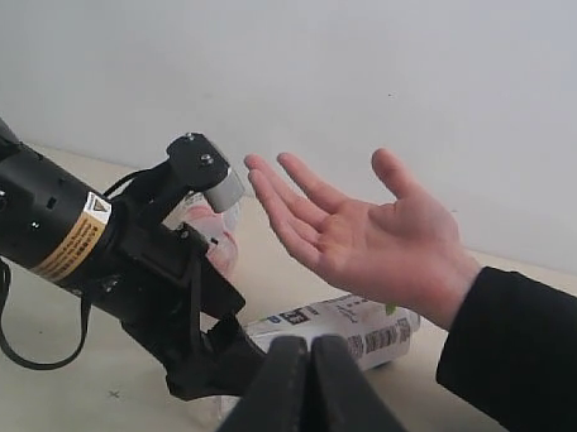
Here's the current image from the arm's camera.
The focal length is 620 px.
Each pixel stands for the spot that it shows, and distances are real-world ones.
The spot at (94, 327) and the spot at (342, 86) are 363 millimetres apart.
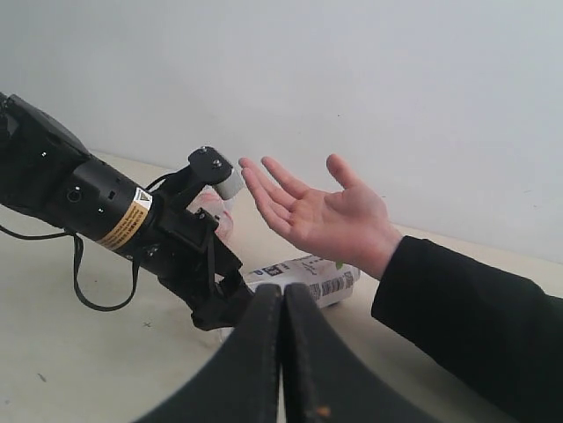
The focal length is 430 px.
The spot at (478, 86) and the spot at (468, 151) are 90 millimetres apart.
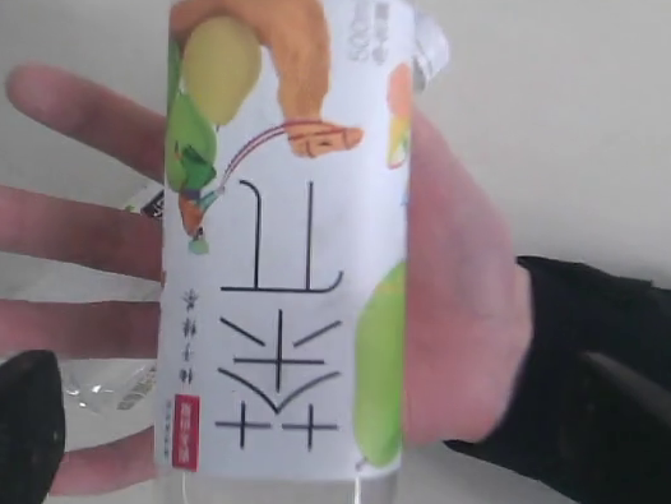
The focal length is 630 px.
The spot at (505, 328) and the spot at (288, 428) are 91 millimetres apart.
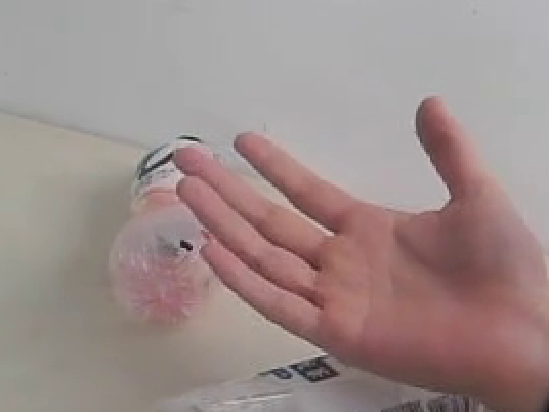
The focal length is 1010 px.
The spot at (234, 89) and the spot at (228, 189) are 336 millimetres apart.
